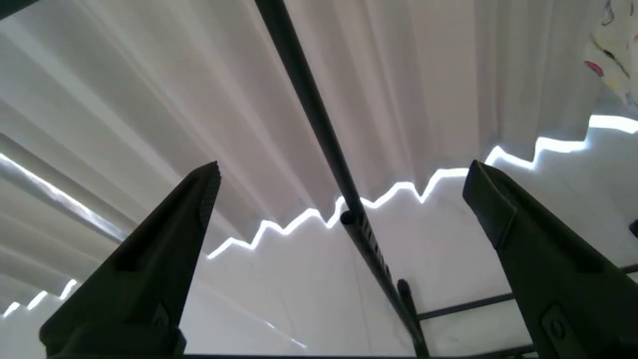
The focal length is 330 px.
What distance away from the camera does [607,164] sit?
112.5 cm

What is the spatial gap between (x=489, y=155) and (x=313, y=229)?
771 mm

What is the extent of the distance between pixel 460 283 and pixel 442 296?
0.239 feet

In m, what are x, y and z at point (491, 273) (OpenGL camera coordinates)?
(0.566, -0.304, -1.046)

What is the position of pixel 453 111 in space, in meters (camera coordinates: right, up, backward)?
(0.481, 0.241, -1.147)

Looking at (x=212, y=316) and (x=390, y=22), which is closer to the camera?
(x=390, y=22)

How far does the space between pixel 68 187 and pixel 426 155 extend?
1326mm

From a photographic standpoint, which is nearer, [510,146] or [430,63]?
[430,63]

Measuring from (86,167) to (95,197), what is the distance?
0.191m

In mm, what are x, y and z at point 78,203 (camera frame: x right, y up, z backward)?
(-894, -91, -1215)

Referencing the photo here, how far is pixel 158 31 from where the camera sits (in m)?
0.758

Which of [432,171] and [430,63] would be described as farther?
[432,171]

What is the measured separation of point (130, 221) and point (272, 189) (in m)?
0.597

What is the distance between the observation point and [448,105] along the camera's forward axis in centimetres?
112.5

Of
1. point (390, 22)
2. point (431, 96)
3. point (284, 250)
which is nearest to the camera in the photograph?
point (390, 22)

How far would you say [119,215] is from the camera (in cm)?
128.9

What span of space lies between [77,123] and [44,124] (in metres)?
0.080

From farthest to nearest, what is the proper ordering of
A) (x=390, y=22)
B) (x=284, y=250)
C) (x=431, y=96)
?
(x=284, y=250)
(x=431, y=96)
(x=390, y=22)

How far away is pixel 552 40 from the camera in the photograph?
95.7 centimetres

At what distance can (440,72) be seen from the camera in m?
1.012

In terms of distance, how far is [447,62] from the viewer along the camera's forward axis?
3.213ft

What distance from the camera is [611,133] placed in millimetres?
1183

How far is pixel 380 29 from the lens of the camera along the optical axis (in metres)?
0.865
